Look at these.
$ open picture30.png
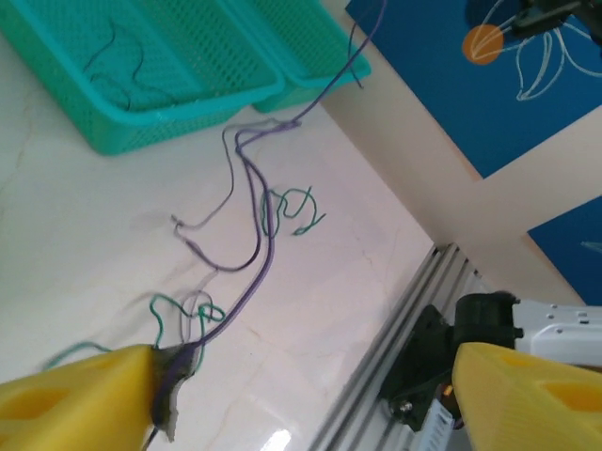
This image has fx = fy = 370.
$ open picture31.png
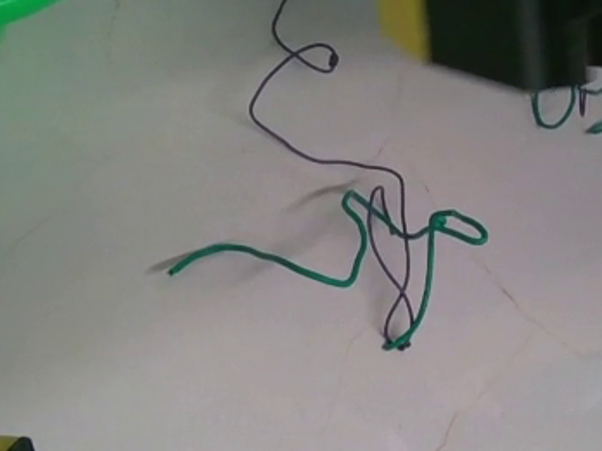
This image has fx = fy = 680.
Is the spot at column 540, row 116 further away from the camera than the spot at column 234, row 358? Yes
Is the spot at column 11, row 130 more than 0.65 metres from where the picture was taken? No
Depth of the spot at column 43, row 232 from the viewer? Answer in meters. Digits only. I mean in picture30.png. 0.326
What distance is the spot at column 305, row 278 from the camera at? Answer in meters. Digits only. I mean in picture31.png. 0.330
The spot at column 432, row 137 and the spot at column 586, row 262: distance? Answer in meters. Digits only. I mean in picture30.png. 0.349
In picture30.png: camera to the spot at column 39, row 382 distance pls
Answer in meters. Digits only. 0.072
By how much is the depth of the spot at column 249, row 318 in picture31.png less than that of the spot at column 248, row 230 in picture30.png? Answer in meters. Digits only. 0.152
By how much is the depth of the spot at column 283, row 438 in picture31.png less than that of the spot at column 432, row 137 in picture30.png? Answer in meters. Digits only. 0.405
